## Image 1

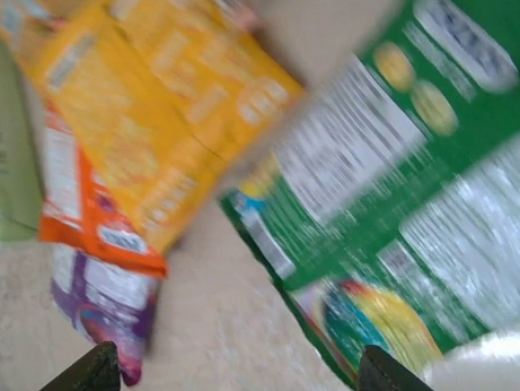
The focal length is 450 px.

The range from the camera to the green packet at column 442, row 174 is 176 millimetres.
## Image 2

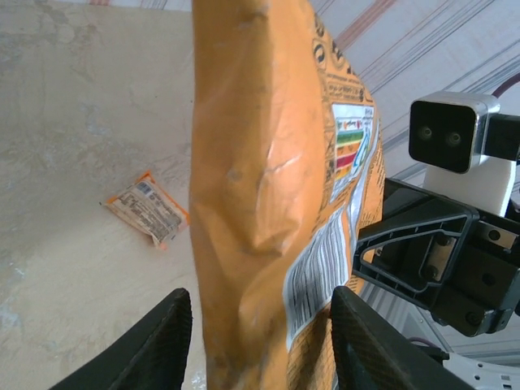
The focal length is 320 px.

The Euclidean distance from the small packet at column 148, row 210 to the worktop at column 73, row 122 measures 159 millimetres.
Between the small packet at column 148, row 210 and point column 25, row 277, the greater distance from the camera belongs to the small packet at column 148, row 210.
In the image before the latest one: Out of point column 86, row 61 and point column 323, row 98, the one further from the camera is point column 86, row 61.
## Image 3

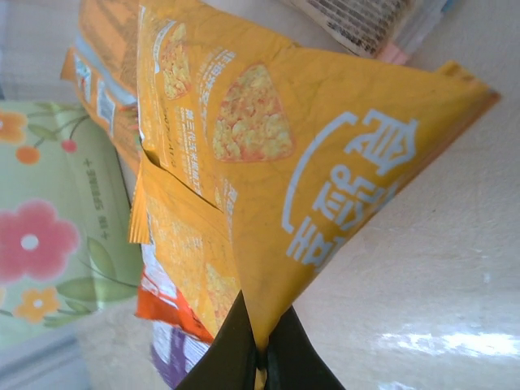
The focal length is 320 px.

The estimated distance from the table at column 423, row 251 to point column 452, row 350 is 45 millimetres.
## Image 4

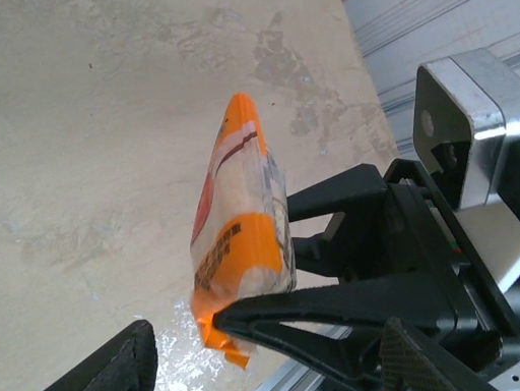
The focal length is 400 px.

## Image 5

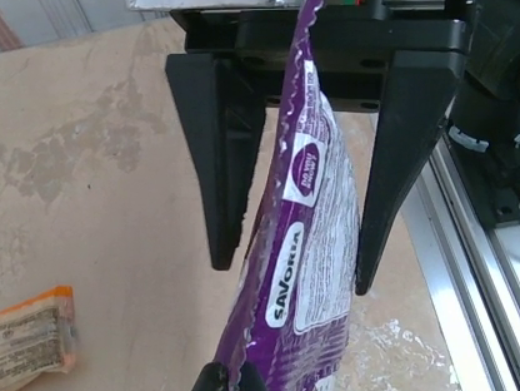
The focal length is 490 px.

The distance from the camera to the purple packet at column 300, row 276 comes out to 104 millimetres.
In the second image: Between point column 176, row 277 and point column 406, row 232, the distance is 318 millimetres.
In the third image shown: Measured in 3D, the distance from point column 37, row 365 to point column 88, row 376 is 100 millimetres.
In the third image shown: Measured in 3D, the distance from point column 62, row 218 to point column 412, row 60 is 287 millimetres.
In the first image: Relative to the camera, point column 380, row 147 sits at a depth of 187 millimetres.
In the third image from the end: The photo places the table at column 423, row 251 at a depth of 141 millimetres.
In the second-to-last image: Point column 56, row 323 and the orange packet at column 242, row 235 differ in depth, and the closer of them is the orange packet at column 242, row 235.
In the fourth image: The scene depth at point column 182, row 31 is 442 millimetres.
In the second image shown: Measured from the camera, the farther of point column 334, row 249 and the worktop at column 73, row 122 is the worktop at column 73, row 122.
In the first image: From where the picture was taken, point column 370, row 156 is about 190 millimetres away.
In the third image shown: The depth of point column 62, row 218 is 277 millimetres.
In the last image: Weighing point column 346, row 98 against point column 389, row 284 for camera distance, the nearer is point column 346, row 98.
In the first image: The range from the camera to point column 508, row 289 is 172 millimetres.
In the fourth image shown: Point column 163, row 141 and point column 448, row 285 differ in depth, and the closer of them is point column 448, row 285.
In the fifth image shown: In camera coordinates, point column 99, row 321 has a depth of 391 millimetres.
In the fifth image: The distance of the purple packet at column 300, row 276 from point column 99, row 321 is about 331 millimetres.
